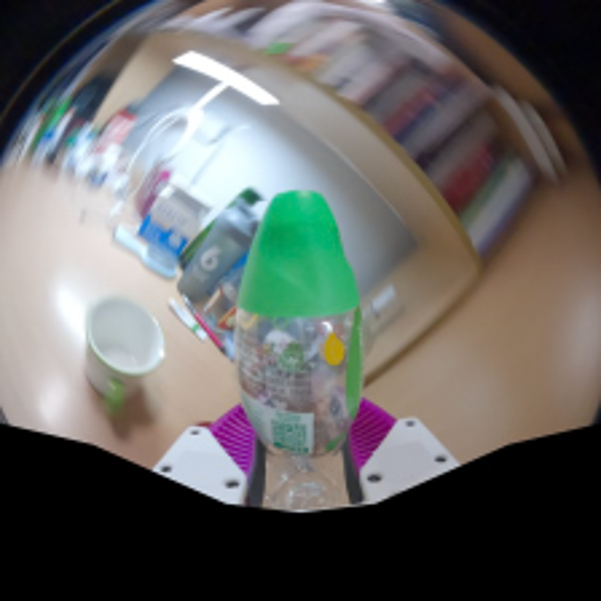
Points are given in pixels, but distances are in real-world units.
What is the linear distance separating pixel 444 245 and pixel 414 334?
0.195 metres

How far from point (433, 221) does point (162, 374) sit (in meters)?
0.511

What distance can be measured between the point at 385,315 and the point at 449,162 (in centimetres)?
33.7

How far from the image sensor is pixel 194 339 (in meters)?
0.392

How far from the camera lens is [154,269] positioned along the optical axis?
0.413m

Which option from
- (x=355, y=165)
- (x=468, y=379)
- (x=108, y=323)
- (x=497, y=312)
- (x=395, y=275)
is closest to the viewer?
(x=108, y=323)

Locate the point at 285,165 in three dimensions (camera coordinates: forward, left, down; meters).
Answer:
(0.599, 0.043, -0.388)

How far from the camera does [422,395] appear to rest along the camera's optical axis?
0.950 feet

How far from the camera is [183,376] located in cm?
31.7

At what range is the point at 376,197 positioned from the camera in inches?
24.33

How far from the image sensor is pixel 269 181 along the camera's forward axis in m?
0.618

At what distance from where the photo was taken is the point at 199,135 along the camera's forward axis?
0.555m

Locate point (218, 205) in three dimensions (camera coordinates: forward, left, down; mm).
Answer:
(647, 250, -288)

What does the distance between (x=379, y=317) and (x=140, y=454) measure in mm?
492

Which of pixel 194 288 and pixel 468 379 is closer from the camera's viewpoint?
pixel 468 379

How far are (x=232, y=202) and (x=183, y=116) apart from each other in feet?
1.474

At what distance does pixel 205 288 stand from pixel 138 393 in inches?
9.98

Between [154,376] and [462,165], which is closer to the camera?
[154,376]

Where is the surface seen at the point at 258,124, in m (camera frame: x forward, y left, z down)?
(0.549, 0.125, -0.522)

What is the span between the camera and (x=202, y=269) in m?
0.418

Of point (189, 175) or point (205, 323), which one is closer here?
point (205, 323)

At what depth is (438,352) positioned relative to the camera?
1.056ft

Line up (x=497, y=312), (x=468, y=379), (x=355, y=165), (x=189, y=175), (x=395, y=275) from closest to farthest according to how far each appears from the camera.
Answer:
(x=468, y=379), (x=497, y=312), (x=355, y=165), (x=395, y=275), (x=189, y=175)
